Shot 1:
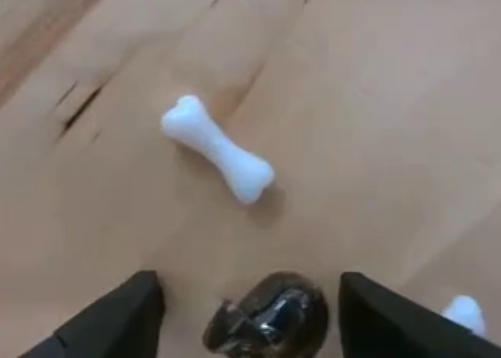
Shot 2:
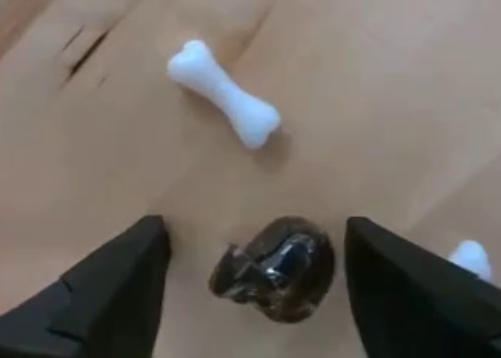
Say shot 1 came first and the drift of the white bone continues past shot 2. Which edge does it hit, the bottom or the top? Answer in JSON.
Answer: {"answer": "the top"}
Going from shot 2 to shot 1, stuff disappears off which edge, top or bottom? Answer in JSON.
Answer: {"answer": "bottom"}
